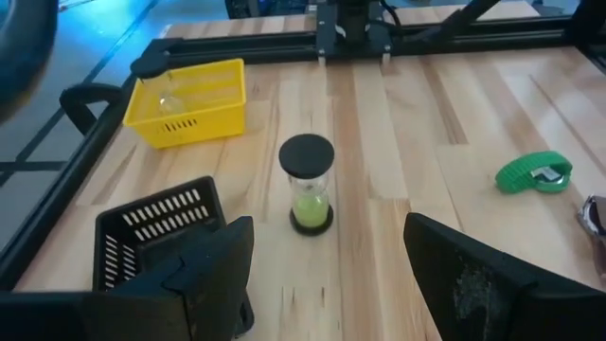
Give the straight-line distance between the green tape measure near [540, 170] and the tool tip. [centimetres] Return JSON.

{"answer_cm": 31.6}

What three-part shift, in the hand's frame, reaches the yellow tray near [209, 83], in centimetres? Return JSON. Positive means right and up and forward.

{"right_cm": -15.5, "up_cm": 2.5, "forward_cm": 38.3}

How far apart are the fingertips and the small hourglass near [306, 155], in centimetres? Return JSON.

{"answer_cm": 14.8}

